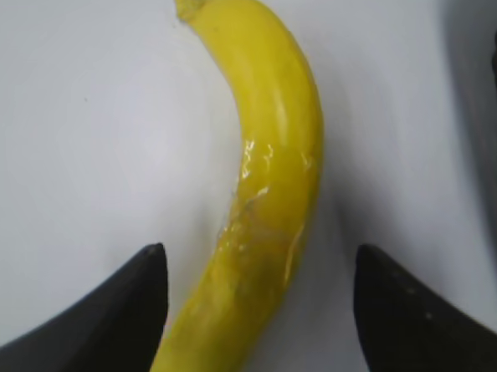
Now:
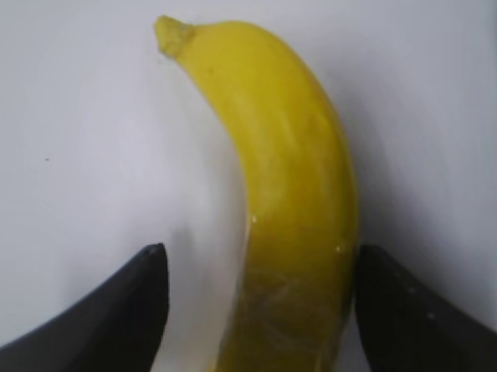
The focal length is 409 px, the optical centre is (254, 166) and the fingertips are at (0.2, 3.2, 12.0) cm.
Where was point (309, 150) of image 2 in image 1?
[287, 91]
